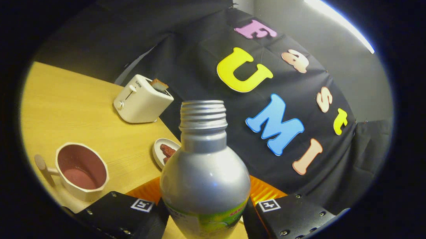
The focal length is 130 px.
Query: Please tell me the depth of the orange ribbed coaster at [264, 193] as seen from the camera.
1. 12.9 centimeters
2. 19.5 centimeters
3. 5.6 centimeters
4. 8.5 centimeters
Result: 4.
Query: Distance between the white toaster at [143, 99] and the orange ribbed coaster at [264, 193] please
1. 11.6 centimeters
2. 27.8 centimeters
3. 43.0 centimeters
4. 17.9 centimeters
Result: 3.
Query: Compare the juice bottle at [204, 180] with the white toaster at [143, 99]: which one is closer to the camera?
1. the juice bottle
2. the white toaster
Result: 1.
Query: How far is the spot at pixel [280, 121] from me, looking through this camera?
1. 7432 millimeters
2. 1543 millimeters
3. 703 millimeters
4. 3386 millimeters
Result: 3.
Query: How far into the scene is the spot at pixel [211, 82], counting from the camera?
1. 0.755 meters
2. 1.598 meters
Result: 1.
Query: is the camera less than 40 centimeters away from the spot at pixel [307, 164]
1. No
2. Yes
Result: 1.
